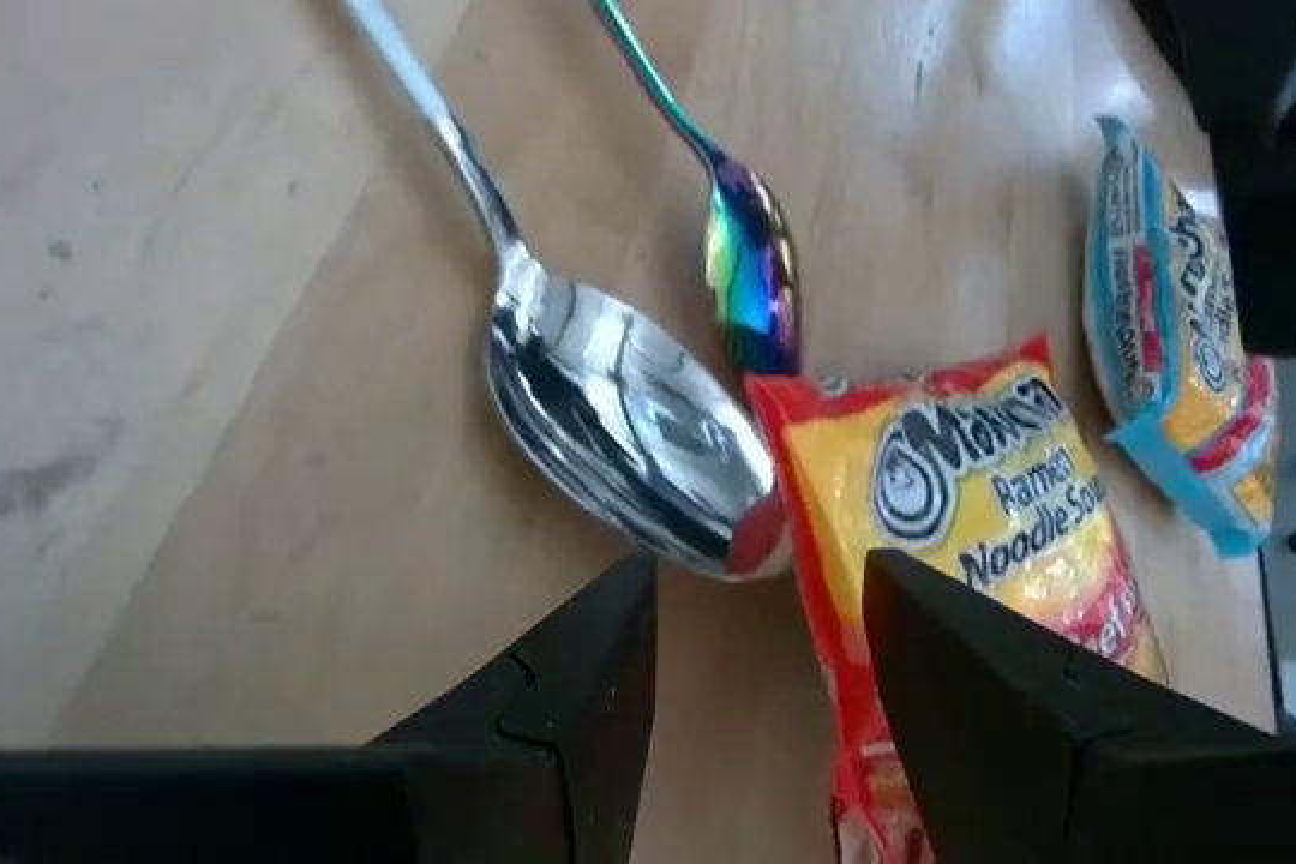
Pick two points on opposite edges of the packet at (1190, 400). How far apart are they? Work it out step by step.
Real size ≈ 17.4 cm
Edge pixels: (1124, 125), (1228, 554)
Size in the image = sqrt((1228 - 1124)^2 + (554 - 125)^2) = 441 px
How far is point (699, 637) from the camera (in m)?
0.143
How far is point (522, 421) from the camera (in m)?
0.115
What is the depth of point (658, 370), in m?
0.126
